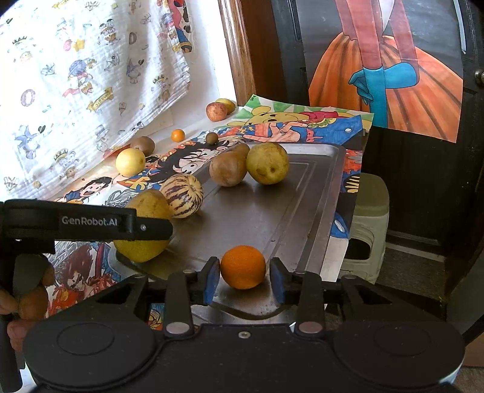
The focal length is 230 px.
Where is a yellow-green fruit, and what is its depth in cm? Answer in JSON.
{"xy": [268, 160], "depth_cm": 24.9}
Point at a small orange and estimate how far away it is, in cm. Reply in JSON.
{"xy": [242, 265], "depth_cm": 13.3}
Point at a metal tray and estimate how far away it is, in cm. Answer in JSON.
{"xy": [286, 219], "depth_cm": 22.0}
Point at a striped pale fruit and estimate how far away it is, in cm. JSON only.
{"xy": [182, 191], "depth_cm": 22.6}
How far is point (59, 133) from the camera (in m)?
0.316
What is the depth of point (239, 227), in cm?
22.5
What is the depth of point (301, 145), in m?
0.339
